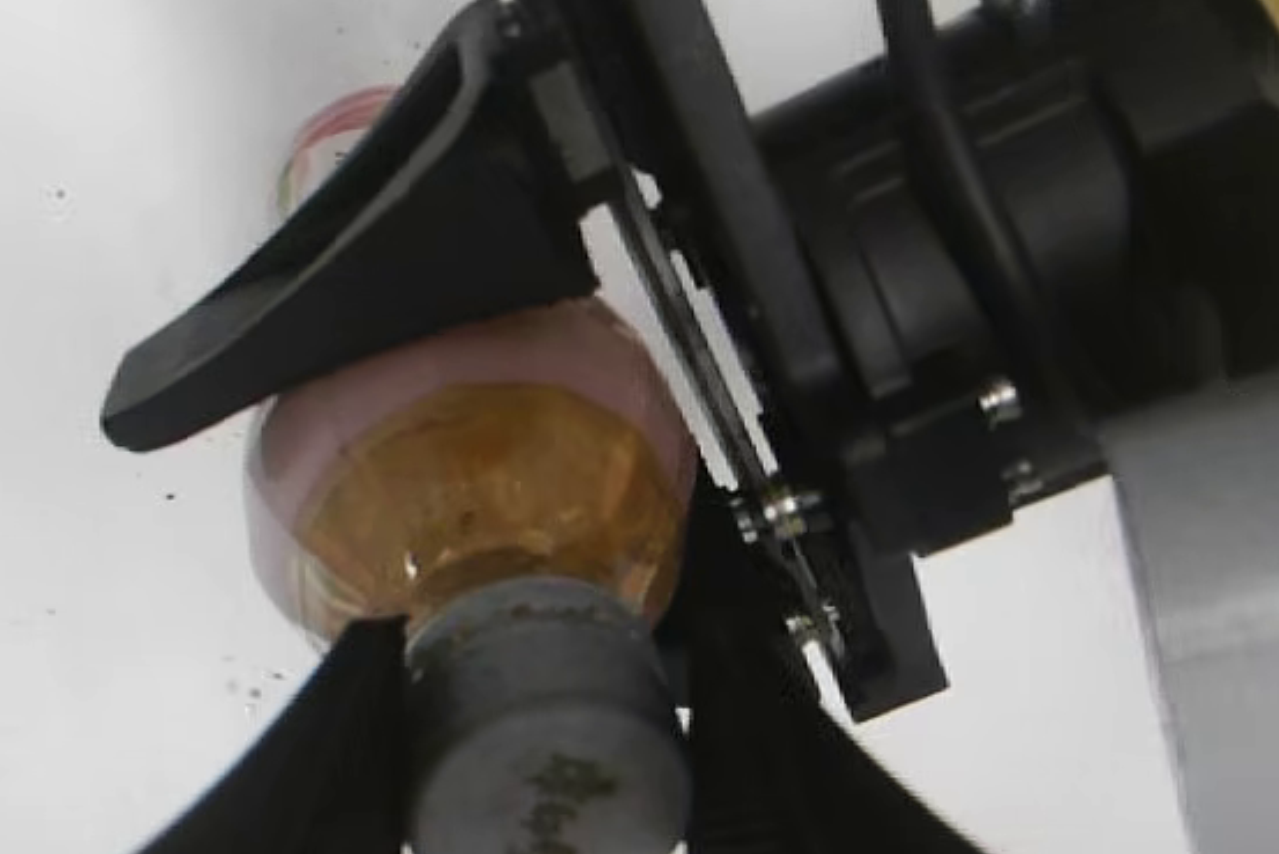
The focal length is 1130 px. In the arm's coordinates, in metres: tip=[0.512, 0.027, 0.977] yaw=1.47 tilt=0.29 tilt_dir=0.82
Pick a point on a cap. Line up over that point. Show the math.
Cap: at (546, 785)
Where the gripper would land: (551, 713)
Gap right in the image ≈ -0.004 m
Gap up in the image ≈ 0.008 m, ignoring height (the point only appears below the landing spot because of the viewpoint)
Image right, in the arm's axes = (cos(yaw), sin(yaw)) = (cos(1.47), sin(1.47)) = (0.101, 0.995)
Image up, in the arm's axes = (-sin(yaw), cos(yaw)) = (-0.995, 0.101)
Move = gap right × image right + gap up × image up = -0.004 × (0.101, 0.995) + 0.008 × (-0.995, 0.101) = (-0.008, -0.003) m
Target = tip + move = (0.512, 0.027) + (-0.008, -0.003) = (0.504, 0.024) m
Length of the move = √((-0.008)² + (-0.003)²) = 0.009 m
Lined up before the move (within 0.02 m)? 0.009 < 0.02, so yes
